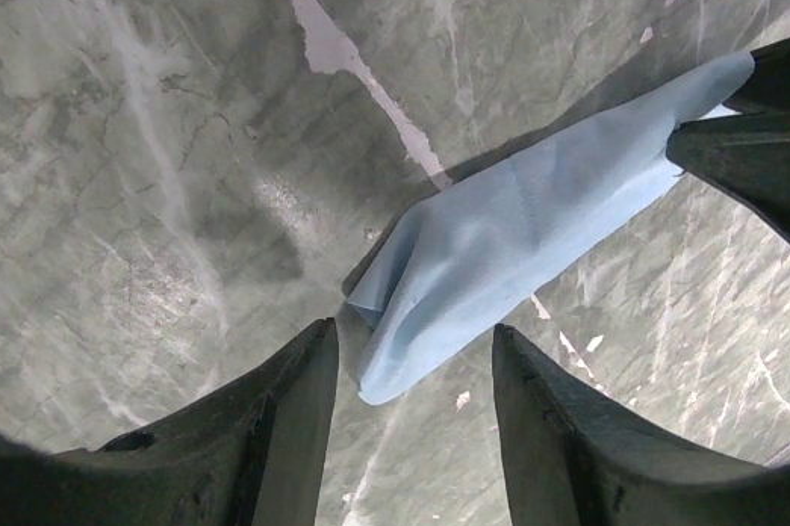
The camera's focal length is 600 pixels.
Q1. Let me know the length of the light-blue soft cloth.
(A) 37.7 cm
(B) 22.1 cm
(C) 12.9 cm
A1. (C)

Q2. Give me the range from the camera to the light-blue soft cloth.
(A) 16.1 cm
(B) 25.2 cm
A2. (A)

